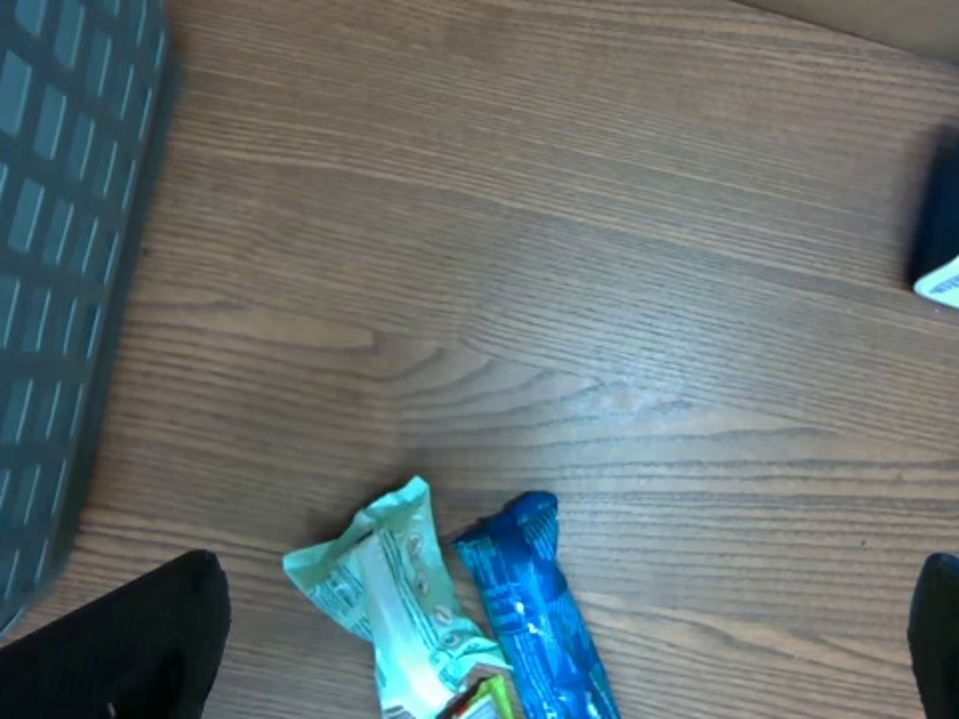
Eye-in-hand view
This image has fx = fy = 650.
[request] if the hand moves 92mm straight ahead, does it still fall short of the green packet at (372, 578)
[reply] Yes.
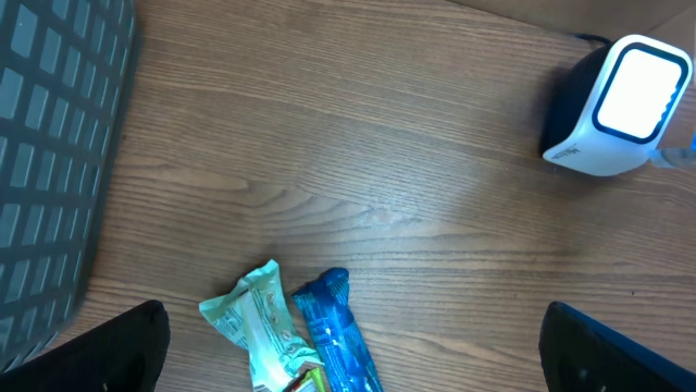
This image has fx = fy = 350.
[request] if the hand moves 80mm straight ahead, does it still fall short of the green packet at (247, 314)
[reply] Yes.
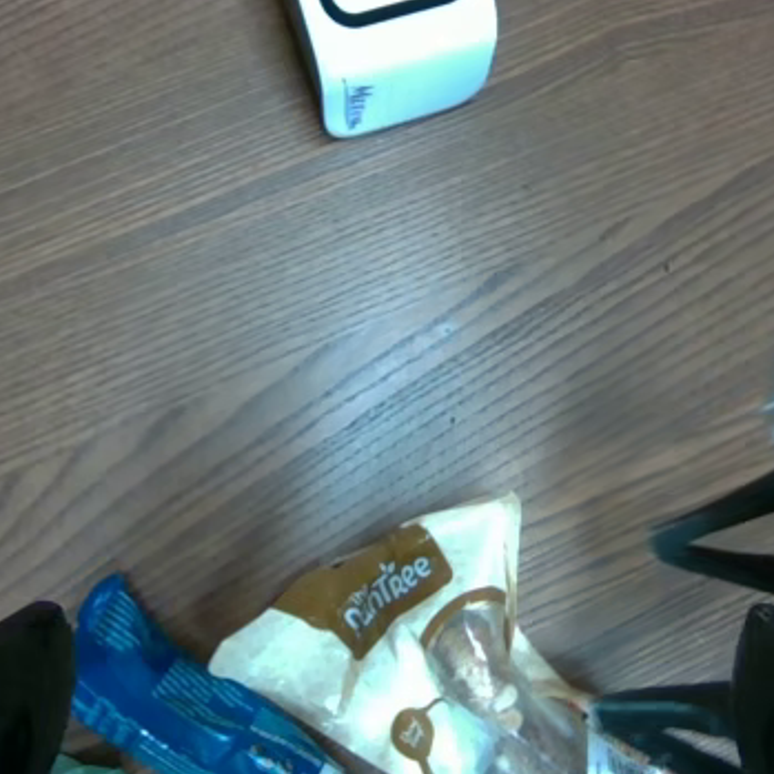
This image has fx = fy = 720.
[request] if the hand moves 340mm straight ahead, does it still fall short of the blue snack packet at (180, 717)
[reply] No.
